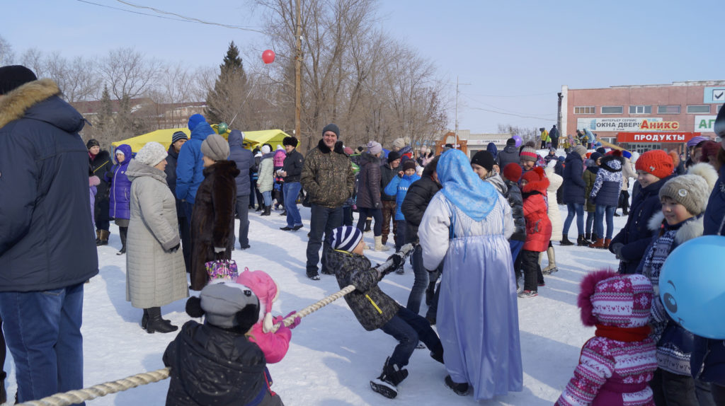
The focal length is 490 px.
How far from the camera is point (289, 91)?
27.4m

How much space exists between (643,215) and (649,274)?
1038mm

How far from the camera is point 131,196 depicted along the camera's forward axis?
471 cm

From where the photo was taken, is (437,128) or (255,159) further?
(437,128)

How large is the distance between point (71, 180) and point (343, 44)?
26.3 metres

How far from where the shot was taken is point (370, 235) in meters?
10.7

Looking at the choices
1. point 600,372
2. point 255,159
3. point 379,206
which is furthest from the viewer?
point 255,159

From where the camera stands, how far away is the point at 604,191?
930 centimetres

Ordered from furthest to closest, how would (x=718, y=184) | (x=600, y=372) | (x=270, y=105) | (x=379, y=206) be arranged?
1. (x=270, y=105)
2. (x=379, y=206)
3. (x=600, y=372)
4. (x=718, y=184)

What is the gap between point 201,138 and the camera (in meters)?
5.83

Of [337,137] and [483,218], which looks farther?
[337,137]

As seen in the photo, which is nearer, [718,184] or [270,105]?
[718,184]

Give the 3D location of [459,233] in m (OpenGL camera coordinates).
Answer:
(0.69, -0.22, -3.54)

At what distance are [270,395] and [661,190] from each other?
256cm

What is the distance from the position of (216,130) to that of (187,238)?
9.19 metres

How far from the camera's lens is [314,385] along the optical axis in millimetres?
3816

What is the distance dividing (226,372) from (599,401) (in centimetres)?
199

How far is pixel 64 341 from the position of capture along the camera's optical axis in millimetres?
2881

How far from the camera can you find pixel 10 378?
154 inches

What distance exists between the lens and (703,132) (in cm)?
5278

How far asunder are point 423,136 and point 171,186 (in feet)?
98.8

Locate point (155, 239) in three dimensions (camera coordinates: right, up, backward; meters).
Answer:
(-1.99, -0.35, -4.73)

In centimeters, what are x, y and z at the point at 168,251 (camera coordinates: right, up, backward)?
(-189, -47, -480)
